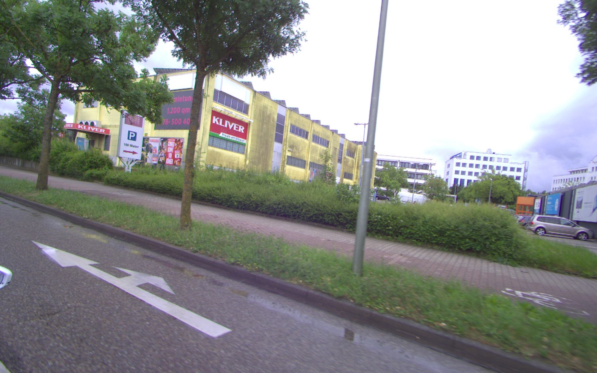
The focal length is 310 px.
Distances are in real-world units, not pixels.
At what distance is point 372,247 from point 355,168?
58.4 metres

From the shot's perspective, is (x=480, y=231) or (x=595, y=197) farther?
(x=595, y=197)

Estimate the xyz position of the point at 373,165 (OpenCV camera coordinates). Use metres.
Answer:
(1.28, -0.49, 5.35)

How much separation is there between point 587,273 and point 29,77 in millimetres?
27431

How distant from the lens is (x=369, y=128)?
17.6 ft

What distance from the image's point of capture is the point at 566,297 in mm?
5920

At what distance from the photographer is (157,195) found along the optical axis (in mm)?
17096

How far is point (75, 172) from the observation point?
2239cm

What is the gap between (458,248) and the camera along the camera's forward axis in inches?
374

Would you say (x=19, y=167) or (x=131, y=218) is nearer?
(x=131, y=218)

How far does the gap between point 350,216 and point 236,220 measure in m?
4.19

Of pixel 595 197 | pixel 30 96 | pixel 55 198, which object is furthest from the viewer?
pixel 595 197

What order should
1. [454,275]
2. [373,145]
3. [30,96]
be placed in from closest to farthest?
[373,145], [454,275], [30,96]

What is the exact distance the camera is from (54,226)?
7491 mm

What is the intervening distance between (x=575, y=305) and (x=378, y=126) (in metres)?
4.69

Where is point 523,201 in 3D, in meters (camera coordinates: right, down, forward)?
(44.09, 1.31, 60.44)

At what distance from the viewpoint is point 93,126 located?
1549 inches

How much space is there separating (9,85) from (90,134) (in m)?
29.8

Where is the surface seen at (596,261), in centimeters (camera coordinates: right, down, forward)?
(798, 173, 825)

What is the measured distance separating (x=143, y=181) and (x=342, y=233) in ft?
43.1

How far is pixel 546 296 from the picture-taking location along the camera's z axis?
5.80m

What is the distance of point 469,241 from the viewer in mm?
9254
